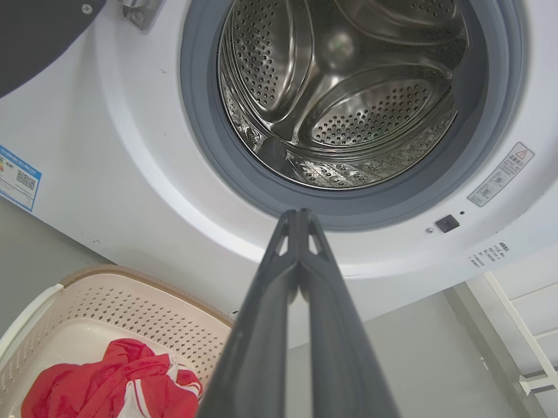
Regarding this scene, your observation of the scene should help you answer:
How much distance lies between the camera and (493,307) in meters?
1.678

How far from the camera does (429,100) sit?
2.015 ft

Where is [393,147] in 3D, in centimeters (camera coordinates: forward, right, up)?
(67.8, 28.0, 15.2)

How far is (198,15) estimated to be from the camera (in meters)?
0.263

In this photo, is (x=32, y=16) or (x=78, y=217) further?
(x=78, y=217)

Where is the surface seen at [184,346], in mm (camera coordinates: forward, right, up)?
(496, -158, -232)

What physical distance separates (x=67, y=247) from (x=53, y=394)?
0.796 ft

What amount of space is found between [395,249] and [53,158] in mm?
474

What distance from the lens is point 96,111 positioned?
1.074ft

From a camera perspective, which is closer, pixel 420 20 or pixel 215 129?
pixel 215 129

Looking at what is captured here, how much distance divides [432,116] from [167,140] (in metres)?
0.568

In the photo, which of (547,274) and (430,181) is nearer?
(430,181)

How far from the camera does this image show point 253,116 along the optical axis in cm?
70.4

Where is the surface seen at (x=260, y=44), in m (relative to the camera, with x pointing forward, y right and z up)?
(0.613, -0.041, 0.357)

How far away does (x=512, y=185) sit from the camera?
299 mm

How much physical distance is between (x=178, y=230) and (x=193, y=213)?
0.035 meters

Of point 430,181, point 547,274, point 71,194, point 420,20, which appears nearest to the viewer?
point 430,181

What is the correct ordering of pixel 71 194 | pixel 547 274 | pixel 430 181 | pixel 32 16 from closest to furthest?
pixel 32 16, pixel 430 181, pixel 71 194, pixel 547 274

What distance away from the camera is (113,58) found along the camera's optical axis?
0.302 meters

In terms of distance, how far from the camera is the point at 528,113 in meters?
0.252

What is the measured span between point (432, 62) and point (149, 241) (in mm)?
636

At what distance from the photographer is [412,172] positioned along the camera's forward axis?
0.361 metres

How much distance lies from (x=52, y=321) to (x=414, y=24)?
30.28 inches
